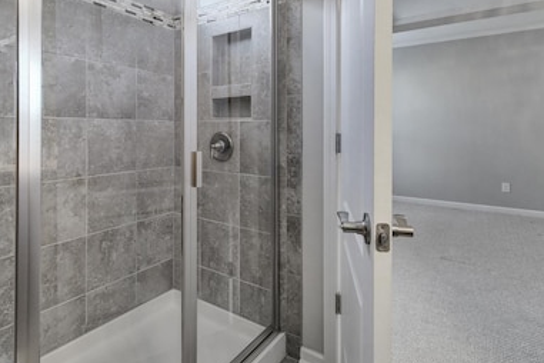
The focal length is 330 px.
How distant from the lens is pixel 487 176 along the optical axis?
497 cm

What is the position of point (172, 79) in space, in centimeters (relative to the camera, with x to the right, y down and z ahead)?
(-48, -49, 145)

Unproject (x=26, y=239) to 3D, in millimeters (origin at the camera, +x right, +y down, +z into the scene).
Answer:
(-649, 147, 816)

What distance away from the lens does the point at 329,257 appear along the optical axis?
165 cm

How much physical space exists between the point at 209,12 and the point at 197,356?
1509mm

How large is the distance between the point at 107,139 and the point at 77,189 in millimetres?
298

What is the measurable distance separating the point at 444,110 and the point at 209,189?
15.3 feet

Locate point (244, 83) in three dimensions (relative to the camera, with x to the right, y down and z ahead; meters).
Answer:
(-0.15, -0.53, 1.66)

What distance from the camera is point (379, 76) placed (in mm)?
703

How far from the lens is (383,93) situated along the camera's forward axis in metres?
0.71

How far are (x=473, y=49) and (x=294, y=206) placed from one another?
452 centimetres

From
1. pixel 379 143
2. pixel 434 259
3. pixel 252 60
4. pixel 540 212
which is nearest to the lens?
pixel 379 143

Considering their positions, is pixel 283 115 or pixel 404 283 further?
pixel 404 283

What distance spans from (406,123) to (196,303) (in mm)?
4935

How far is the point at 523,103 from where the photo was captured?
455 cm

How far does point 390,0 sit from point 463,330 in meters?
2.09

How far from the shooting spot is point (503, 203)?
4.95 metres

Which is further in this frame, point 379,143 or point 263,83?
point 263,83

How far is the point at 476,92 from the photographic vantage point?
4.80 m

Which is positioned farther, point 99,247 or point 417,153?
point 417,153

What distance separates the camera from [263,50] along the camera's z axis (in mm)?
1655

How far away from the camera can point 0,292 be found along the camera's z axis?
3.55 ft

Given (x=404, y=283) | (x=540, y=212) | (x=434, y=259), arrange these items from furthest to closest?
(x=540, y=212)
(x=434, y=259)
(x=404, y=283)
